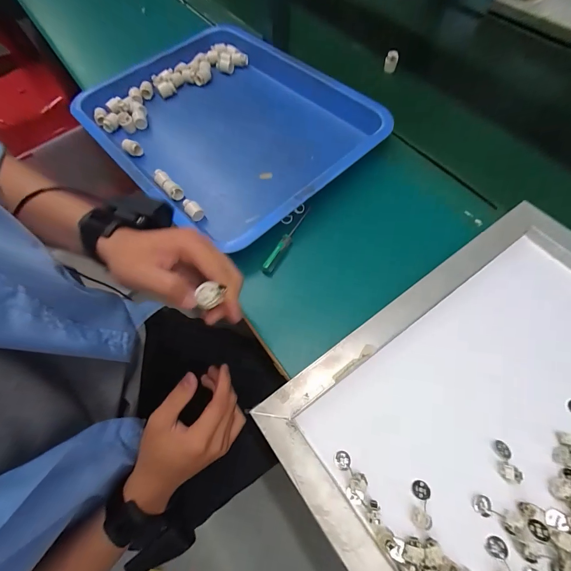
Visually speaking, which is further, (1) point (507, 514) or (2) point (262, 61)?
(2) point (262, 61)

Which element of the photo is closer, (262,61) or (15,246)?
(15,246)

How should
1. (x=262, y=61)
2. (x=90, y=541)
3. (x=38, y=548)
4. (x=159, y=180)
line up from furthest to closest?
1. (x=262, y=61)
2. (x=159, y=180)
3. (x=90, y=541)
4. (x=38, y=548)

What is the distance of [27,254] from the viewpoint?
277 mm

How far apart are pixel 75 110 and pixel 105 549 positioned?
604 mm

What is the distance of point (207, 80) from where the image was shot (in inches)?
22.33

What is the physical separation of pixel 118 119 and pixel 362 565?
65.6 centimetres

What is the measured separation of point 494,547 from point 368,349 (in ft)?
0.609

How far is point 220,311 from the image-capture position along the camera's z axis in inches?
10.77

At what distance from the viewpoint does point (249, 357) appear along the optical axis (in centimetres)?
56.3

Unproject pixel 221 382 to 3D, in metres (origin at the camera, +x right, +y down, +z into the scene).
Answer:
(-0.071, 0.107, 0.337)

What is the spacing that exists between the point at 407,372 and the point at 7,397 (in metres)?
0.373

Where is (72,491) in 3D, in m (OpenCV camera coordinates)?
(-0.187, 0.181, 0.269)

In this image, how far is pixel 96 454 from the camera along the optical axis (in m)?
0.298

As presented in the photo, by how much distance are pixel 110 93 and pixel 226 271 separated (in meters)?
0.483

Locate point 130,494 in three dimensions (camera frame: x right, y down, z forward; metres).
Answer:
(-0.157, 0.212, 0.312)

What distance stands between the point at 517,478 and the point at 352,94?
1.693 ft

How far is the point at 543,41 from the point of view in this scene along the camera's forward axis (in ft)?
1.931

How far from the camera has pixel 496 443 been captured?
28.9cm

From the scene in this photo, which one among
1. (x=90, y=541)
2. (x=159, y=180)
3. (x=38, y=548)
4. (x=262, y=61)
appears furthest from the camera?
(x=262, y=61)

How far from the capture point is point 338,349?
32.0cm

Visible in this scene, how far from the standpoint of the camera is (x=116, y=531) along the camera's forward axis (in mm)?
307

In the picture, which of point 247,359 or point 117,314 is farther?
point 247,359
